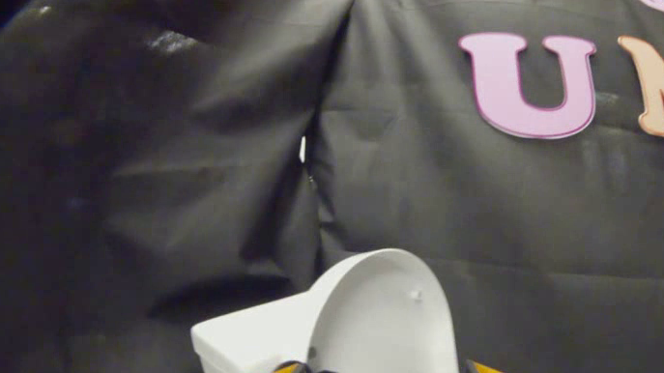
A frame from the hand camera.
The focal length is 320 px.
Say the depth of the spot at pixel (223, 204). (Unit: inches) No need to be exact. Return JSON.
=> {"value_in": 20}
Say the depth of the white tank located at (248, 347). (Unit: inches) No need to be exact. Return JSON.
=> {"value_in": 10}
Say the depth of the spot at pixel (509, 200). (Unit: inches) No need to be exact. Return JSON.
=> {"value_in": 22}
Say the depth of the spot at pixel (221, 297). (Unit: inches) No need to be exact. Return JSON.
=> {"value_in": 18}
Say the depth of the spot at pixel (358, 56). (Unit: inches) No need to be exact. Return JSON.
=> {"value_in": 29}
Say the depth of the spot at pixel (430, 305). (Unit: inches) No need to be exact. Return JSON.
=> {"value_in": 17}
